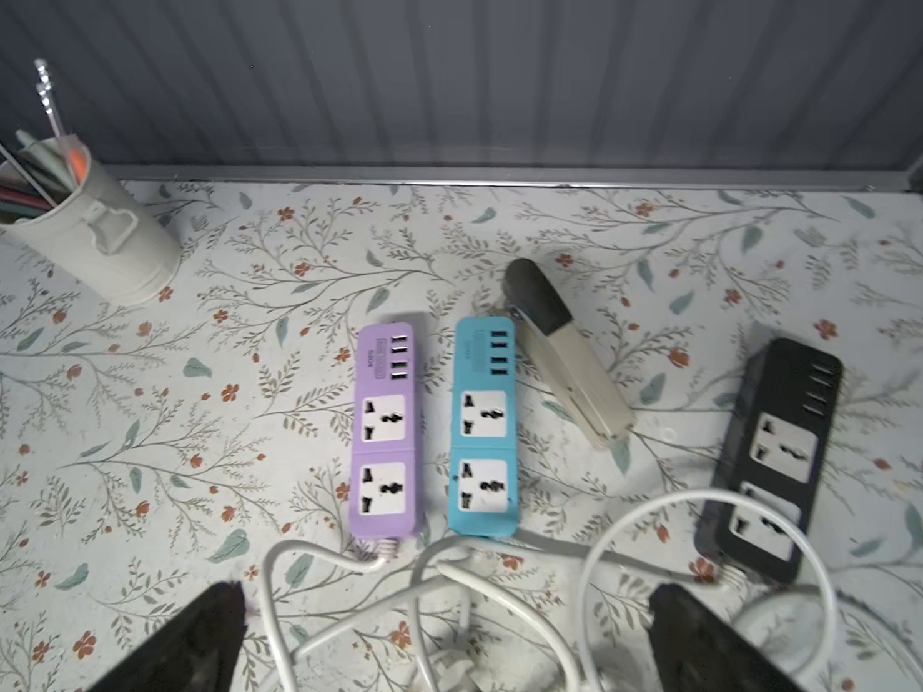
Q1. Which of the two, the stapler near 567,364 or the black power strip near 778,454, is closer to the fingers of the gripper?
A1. The stapler.

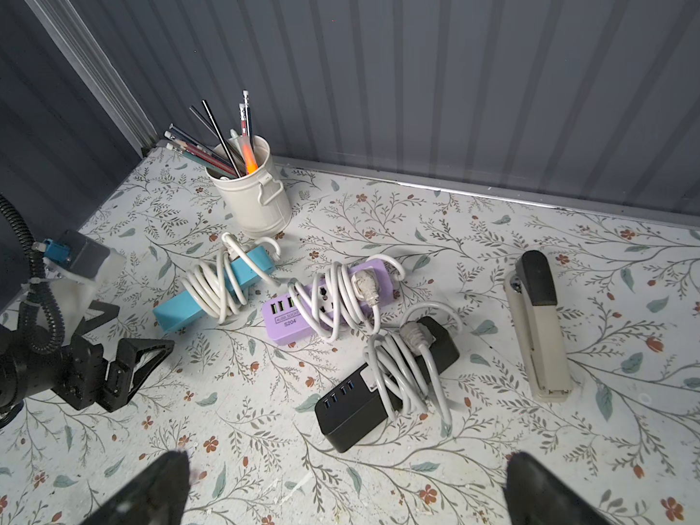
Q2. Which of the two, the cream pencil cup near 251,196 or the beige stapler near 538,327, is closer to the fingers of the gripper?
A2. The beige stapler.

